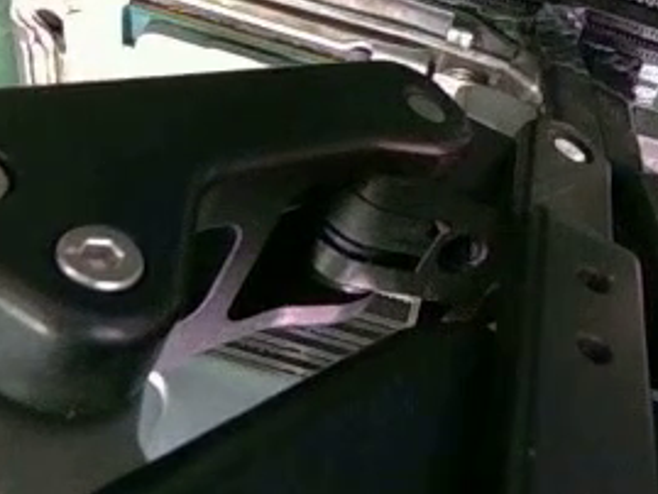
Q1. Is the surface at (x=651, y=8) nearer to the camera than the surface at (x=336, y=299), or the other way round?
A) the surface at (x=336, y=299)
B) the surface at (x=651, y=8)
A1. A

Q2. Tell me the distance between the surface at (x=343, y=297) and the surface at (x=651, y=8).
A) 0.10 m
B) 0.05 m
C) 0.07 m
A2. C

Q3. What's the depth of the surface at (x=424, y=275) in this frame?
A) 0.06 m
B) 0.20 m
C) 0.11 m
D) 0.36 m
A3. C

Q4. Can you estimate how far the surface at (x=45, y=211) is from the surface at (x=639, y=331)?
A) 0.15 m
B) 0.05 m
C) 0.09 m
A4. B

